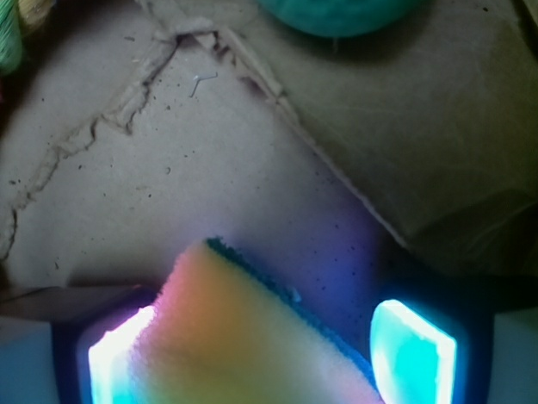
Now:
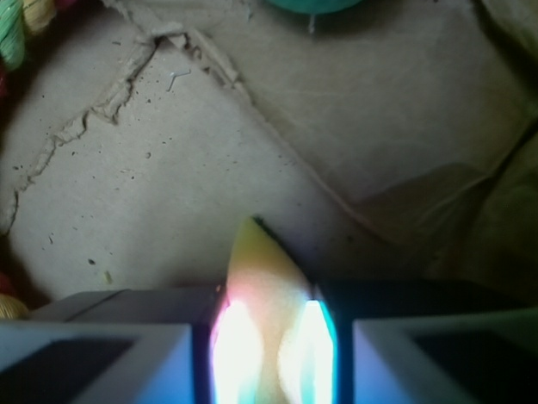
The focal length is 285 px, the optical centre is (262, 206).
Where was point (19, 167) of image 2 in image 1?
[16, 182]
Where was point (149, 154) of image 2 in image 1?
[168, 169]
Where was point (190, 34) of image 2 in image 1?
[222, 33]
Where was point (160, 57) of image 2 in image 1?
[182, 57]
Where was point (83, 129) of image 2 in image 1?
[92, 139]
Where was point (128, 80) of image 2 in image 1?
[144, 83]
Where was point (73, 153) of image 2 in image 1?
[80, 167]
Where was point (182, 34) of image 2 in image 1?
[211, 33]
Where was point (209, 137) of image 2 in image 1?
[238, 151]
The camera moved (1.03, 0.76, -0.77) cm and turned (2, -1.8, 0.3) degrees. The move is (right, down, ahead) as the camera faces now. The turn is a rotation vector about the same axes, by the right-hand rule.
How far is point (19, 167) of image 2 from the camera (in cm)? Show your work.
In image 1: (16, 182)
Lens distortion: too large to triangulate
Depth ≈ 7.6 cm
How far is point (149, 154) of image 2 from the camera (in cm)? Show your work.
In image 1: (168, 169)
Lens distortion: small
Corrected for the turn = (168, 169) rotated by (-2, 1.8, -0.3) degrees = (178, 180)
Parallax in x = 178 - 149 = 29 px
Pixels from centre = 178 - 262 = -84 px
Depth = (focal length * move right - pixels from centre * move ahead) / parallax = (285 * 1.03 - (-84) * (-0.77)) / 29 = (293.55 - 64.68) / 29 = 228.87 / 29 = 7.9 cm
